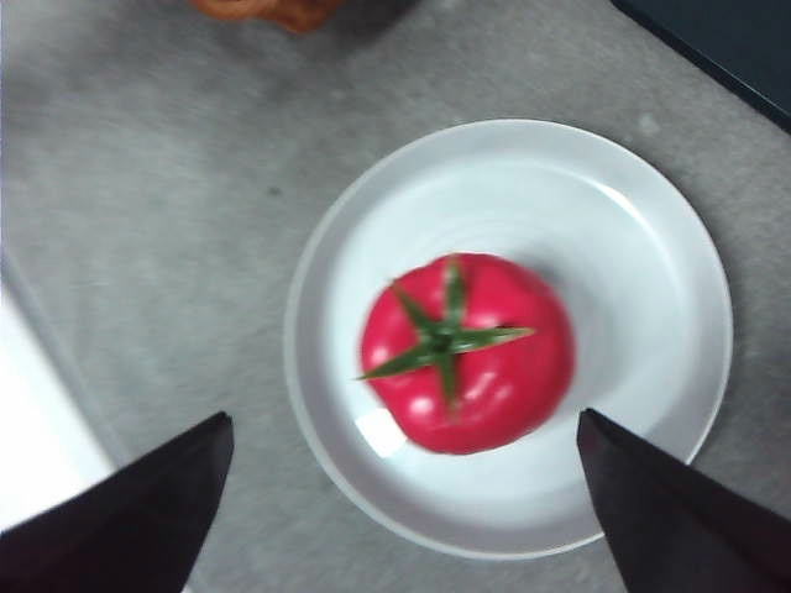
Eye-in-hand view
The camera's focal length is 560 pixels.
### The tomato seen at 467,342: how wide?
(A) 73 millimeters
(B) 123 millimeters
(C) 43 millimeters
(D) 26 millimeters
(A) 73 millimeters

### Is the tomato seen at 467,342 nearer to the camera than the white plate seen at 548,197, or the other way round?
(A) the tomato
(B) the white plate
(A) the tomato

